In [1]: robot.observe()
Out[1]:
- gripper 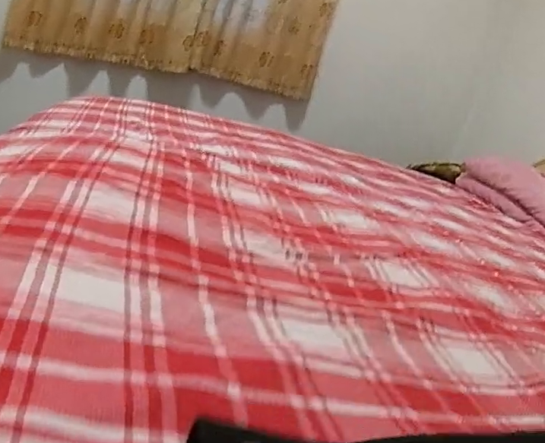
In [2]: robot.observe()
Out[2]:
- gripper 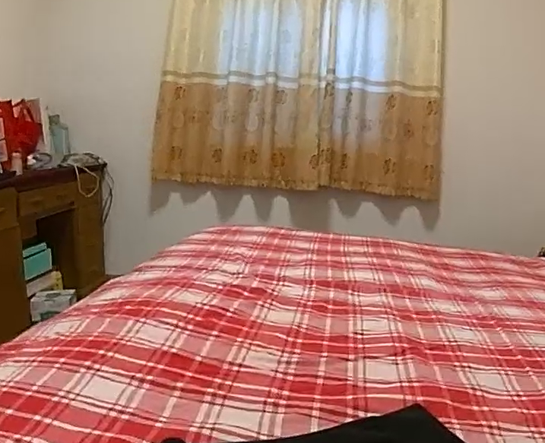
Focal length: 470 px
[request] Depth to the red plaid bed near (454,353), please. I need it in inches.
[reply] 25.4 inches
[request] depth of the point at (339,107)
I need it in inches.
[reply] 90.3 inches
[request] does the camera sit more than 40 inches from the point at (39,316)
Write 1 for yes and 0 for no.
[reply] 1
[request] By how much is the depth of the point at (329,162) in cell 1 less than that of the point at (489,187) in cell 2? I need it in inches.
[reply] 44.2 inches
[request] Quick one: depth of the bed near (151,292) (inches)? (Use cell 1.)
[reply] 11.4 inches
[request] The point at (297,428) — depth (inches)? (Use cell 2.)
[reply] 17.2 inches
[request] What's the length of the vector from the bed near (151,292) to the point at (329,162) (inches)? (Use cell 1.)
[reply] 35.7 inches
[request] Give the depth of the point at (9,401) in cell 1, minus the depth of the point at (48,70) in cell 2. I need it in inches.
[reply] -92.1 inches
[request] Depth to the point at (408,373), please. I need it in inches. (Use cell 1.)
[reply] 12.5 inches
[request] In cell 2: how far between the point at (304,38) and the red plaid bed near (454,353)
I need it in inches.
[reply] 78.3 inches
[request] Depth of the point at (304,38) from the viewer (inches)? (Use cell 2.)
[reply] 89.2 inches
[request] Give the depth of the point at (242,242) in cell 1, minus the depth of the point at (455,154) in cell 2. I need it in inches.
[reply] -72.6 inches
